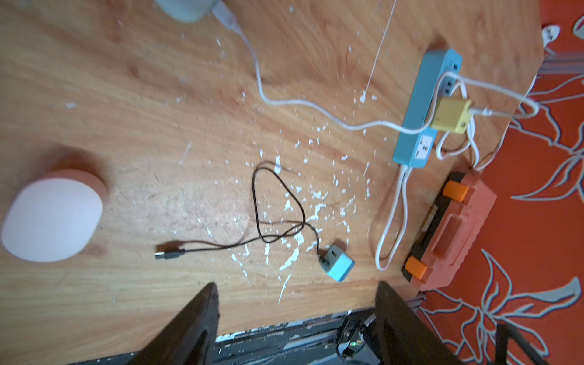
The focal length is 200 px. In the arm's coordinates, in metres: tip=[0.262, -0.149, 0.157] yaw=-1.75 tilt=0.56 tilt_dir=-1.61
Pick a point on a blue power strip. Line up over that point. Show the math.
Blue power strip: at (439, 61)
Where the gripper would land: (221, 180)
Error right in the picture ≈ 0.301 m
Error up in the picture ≈ 0.111 m
Picture right, in the arm's axes = (cos(yaw), sin(yaw)) = (cos(-1.75), sin(-1.75)) = (-0.178, -0.984)
Picture up, in the arm's axes = (-sin(yaw), cos(yaw)) = (0.984, -0.178)
Move = error right × picture right + error up × picture up = 0.301 × (-0.178, -0.984) + 0.111 × (0.984, -0.178) = (0.056, -0.316) m
Goal = tip + move = (0.262, -0.149) + (0.056, -0.316) = (0.318, -0.465) m
Distance to move = √(0.056² + (-0.316)²) = 0.321 m
Lined up to begin with (within 0.02 m)? 0.321 ≥ 0.02, so no
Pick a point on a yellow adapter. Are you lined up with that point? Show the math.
Yellow adapter: at (453, 114)
Where the gripper would land: (221, 180)
Error right in the picture ≈ 0.286 m
Error up in the picture ≈ 0.050 m
Picture right, in the arm's axes = (cos(yaw), sin(yaw)) = (cos(-1.75), sin(-1.75)) = (-0.178, -0.984)
Picture up, in the arm's axes = (-sin(yaw), cos(yaw)) = (0.984, -0.178)
Move = error right × picture right + error up × picture up = 0.286 × (-0.178, -0.984) + 0.050 × (0.984, -0.178) = (-0.002, -0.290) m
Goal = tip + move = (0.262, -0.149) + (-0.002, -0.290) = (0.260, -0.439) m
Distance to move = √((-0.002)² + (-0.290)²) = 0.290 m
Lined up (within 0.02 m)? 0.290 ≥ 0.02, so no
